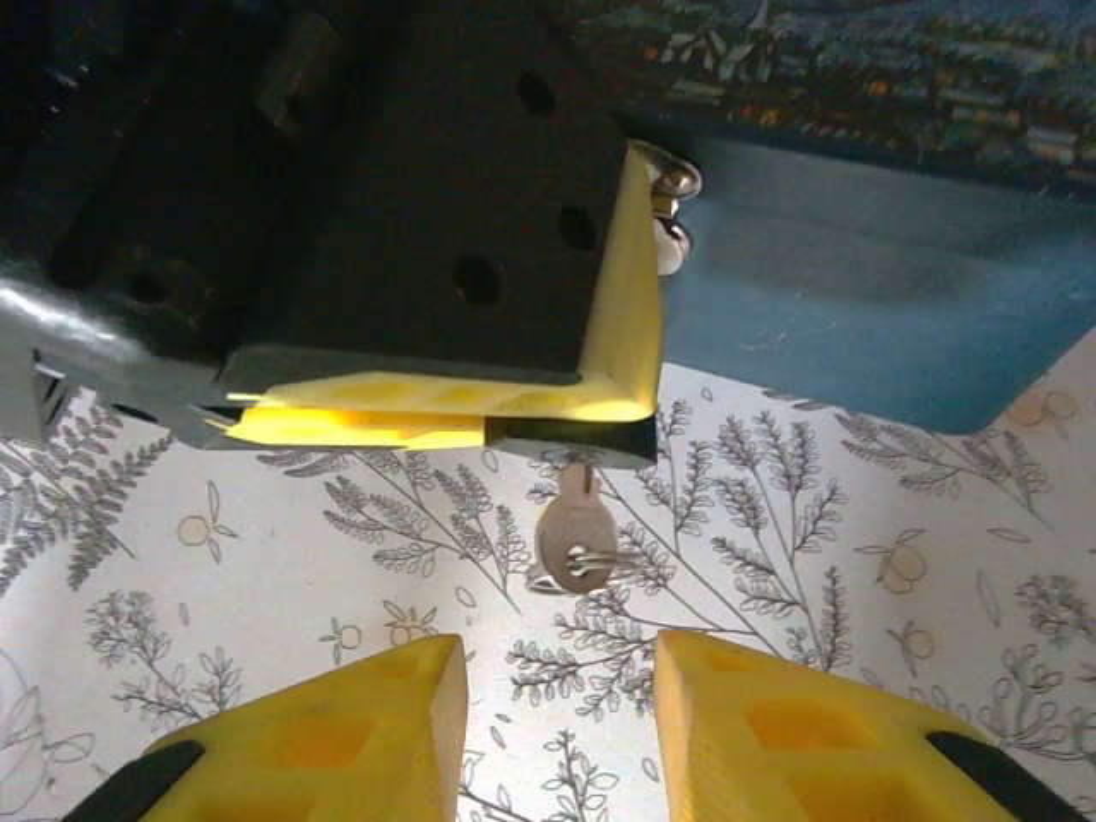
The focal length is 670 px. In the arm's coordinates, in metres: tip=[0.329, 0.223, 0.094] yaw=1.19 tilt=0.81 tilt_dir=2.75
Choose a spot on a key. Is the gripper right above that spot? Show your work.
Key: pixel (571, 533)
Going straight down, the gripper lands at: (556, 669)
Offset right in the image: about 0.003 m
Offset up in the image: about 0.020 m
Image right, in the arm's axes = (cos(yaw), sin(yaw)) = (cos(1.19), sin(1.19)) = (0.372, 0.928)
Image up, in the arm's axes = (-sin(yaw), cos(yaw)) = (-0.928, 0.372)
Move = offset right * image right + offset up * image up = 0.003 * (0.372, 0.928) + 0.020 * (-0.928, 0.372) = (-0.017, 0.010) m
Goal = tip + move = (0.329, 0.223) + (-0.017, 0.010) = (0.312, 0.233) m
Length of the move = sqrt((-0.017)^2 + 0.010^2) = 0.01972 m
Lined up (within 0.02 m)? 0.01972 < 0.02, so yes
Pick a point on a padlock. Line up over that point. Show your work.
Padlock: pixel (670, 206)
Going straight down, the gripper lands at: (556, 669)
Offset right in the image: about 0.020 m
Offset up in the image: about 0.071 m
Image right, in the arm's axes = (cos(yaw), sin(yaw)) = (cos(1.19), sin(1.19)) = (0.372, 0.928)
Image up, in the arm's axes = (-sin(yaw), cos(yaw)) = (-0.928, 0.372)
Move = offset right * image right + offset up * image up = 0.020 * (0.372, 0.928) + 0.071 * (-0.928, 0.372) = (-0.058, 0.045) m
Goal = tip + move = (0.329, 0.223) + (-0.058, 0.045) = (0.271, 0.268) m
Length of the move = sqrt((-0.058)^2 + 0.045^2) = 0.073 m
Lined up before moving (within 0.02 m)? 0.073 >= 0.02, so no
